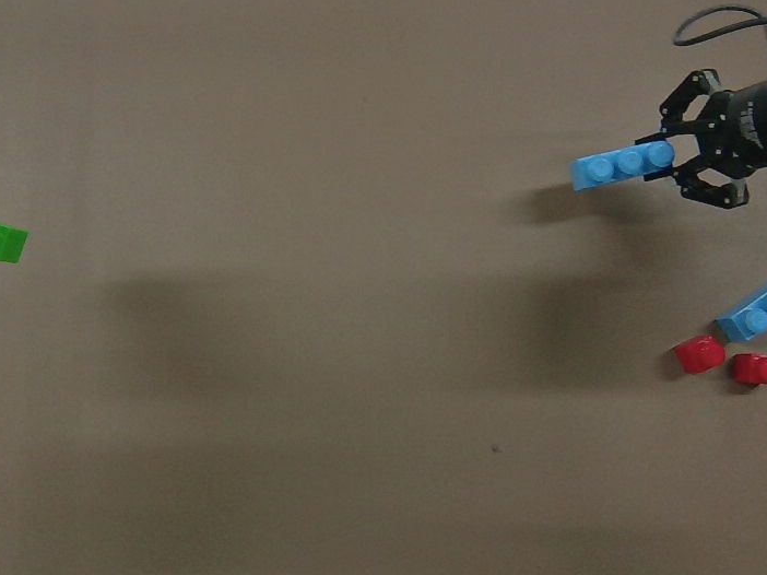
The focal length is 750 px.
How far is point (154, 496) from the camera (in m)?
0.831
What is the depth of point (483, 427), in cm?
83.9
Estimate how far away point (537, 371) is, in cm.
84.4
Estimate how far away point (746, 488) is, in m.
0.828
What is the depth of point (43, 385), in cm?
83.9
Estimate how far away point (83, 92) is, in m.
0.882
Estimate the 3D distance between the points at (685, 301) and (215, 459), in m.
0.560
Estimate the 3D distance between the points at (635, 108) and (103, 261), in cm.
64.4
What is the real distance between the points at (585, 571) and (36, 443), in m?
0.620
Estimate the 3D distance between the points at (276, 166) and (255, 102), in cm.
8.1
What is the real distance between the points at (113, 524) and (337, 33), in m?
0.614
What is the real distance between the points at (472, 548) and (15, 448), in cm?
51.5
